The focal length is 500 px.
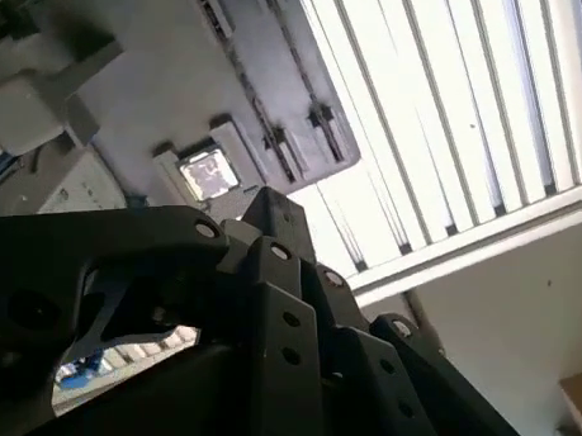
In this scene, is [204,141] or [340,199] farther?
[340,199]

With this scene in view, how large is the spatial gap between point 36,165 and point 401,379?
0.258 m

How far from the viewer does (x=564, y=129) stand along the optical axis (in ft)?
1.250

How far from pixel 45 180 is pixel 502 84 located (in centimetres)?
30.8

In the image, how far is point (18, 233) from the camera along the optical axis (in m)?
0.080

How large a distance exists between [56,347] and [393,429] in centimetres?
5.0

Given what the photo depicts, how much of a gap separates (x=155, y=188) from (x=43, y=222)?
291 millimetres

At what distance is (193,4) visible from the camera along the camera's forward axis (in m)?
0.296

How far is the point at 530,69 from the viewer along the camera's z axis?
0.357m

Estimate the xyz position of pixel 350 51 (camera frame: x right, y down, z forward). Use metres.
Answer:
(0.039, -0.111, 0.342)

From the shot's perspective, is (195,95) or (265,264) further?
(195,95)

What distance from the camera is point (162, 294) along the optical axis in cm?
10.4

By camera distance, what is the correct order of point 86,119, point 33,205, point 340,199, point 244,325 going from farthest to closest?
point 340,199, point 86,119, point 33,205, point 244,325

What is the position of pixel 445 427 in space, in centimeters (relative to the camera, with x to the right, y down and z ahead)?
(3.0, 4.0, 9.7)

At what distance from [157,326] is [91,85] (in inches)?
10.81

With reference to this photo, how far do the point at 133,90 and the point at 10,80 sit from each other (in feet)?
0.460

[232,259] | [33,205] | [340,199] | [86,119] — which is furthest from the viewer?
[340,199]

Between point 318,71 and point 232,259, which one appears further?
point 318,71

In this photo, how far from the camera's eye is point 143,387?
7.1 centimetres

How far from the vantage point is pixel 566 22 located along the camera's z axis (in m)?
0.344

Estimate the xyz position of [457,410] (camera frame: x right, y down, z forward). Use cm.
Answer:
(3.2, 3.7, 9.8)

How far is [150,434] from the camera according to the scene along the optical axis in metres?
0.064

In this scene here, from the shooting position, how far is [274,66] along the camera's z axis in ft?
1.093
